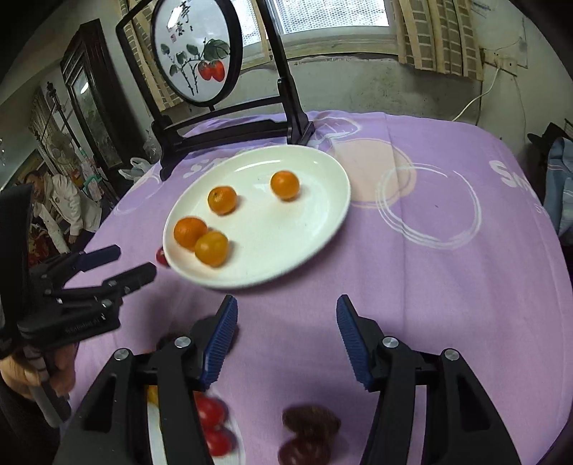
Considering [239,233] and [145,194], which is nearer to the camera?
[239,233]

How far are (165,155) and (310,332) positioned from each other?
52.9 cm

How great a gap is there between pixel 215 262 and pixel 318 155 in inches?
8.05

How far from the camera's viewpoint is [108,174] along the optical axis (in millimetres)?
1338

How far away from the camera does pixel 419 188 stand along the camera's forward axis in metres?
0.246

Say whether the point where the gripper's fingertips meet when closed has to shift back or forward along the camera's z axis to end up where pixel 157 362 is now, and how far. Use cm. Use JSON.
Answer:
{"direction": "back", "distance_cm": 6.4}

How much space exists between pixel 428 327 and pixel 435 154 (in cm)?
27.5

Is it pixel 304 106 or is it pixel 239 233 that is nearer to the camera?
pixel 239 233

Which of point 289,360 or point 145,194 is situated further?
point 145,194

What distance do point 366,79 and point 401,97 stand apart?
0.550 ft

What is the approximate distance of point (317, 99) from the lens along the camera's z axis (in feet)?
2.763

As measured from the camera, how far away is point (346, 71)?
2.263 feet

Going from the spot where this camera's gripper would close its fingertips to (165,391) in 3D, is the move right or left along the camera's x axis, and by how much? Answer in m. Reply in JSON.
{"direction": "left", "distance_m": 0.039}

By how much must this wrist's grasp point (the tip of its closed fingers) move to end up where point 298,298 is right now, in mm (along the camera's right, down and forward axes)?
(10, 16, 80)

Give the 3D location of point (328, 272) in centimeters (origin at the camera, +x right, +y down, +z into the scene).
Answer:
(4.1, 2.8, 21.8)

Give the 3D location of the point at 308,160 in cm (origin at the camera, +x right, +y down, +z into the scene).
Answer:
(3.0, -12.4, 31.2)

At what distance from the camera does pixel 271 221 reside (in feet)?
0.904

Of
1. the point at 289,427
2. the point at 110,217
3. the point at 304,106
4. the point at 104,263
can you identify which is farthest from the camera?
the point at 304,106

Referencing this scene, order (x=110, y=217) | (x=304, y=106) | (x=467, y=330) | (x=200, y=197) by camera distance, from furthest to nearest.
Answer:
(x=304, y=106) > (x=110, y=217) > (x=200, y=197) > (x=467, y=330)

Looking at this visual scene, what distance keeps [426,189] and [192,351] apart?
29.7 centimetres

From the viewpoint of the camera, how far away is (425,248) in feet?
0.648

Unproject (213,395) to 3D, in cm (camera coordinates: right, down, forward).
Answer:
(-6.9, 14.1, 16.2)

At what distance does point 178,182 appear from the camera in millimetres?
422

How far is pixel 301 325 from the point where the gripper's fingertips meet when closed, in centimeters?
7.4

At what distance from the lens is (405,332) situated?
159 mm

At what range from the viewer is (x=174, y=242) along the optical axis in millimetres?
267
